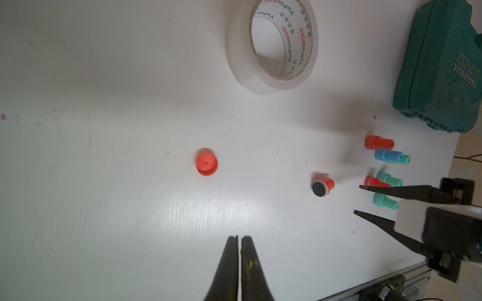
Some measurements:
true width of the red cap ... 2.7 centimeters
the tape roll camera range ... 17.9 centimeters
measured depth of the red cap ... 20.6 centimeters
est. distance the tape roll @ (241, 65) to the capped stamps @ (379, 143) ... 29.3 centimeters
